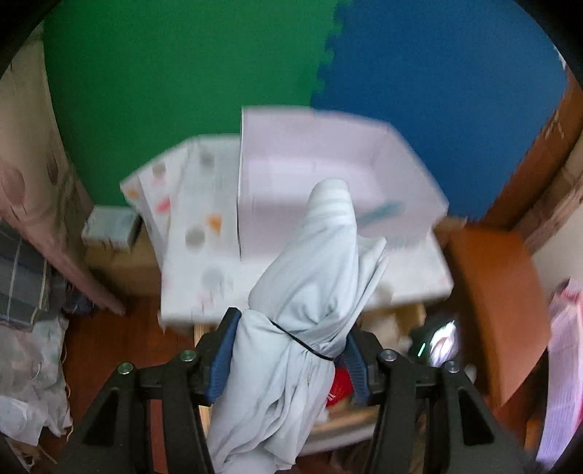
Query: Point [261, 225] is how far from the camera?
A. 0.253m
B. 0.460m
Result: A
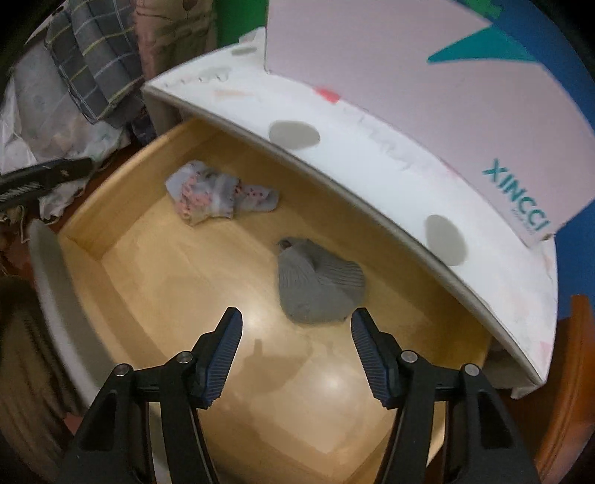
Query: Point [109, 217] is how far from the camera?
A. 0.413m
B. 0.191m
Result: B
